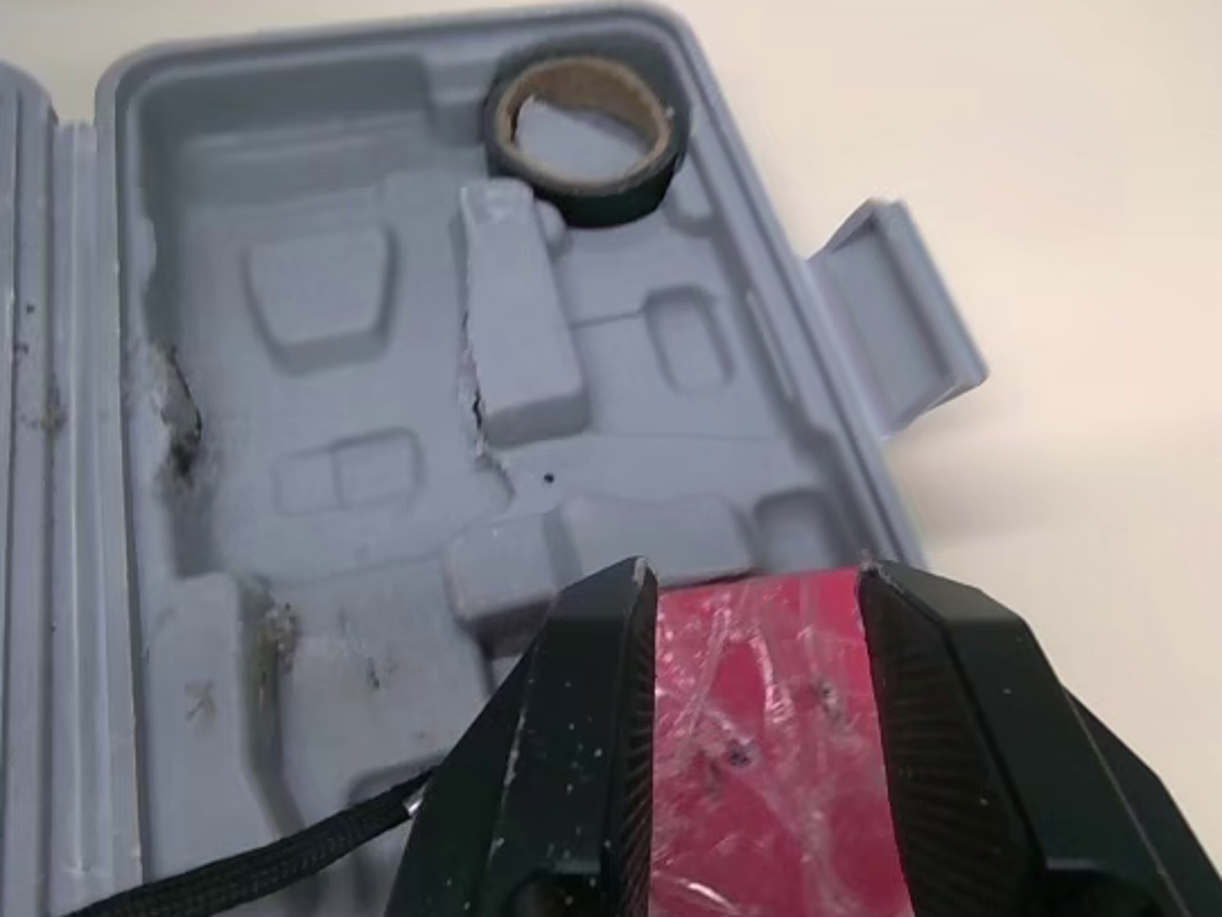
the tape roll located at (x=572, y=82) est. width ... 4.3 cm
